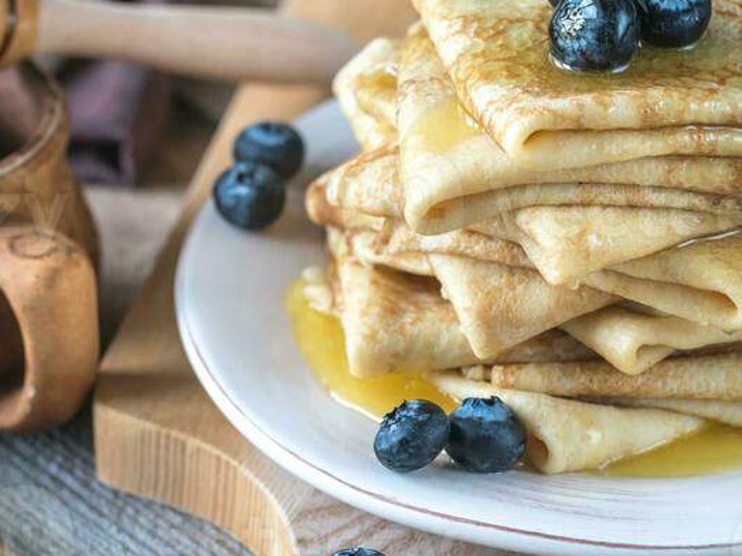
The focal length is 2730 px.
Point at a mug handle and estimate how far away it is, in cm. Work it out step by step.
Pixel: (41, 323)
Edge pixels: (24, 225), (50, 427)
Span in the image = √((50 - 24)² + (427 - 225)²) = 204 px
Physical span ≈ 3.5 cm
Distance from the camera = focal length × physical span / span in the image = 2730 × 3.5 / 204 = 46.8 cm
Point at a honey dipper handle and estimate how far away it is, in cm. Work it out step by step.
Pixel: (197, 40)
Edge pixels: (38, 23), (350, 57)
Span in the image = √((350 - 38)² + (57 - 23)²) = 314 px
Physical span ≈ 6.0 cm
Distance from the camera = focal length × physical span / span in the image = 2730 × 6.0 / 314 = 52.2 cm
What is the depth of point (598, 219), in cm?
43.0
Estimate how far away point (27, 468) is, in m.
0.492
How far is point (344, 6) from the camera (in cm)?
58.9
